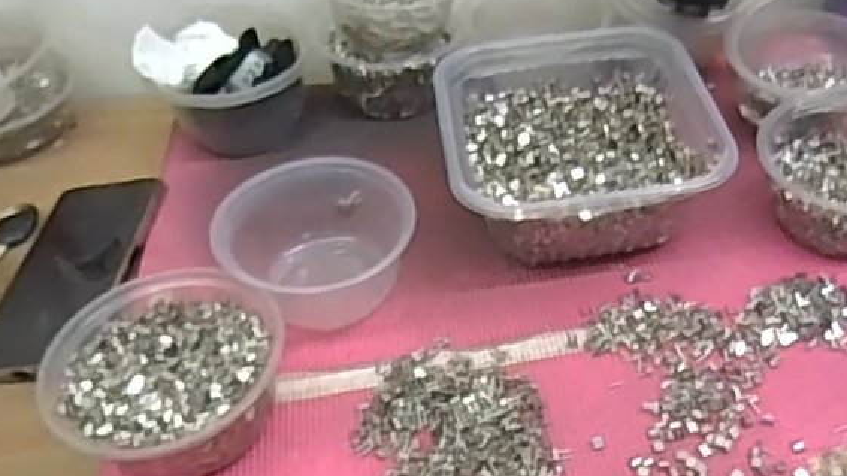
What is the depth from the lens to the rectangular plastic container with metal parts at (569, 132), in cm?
59.1
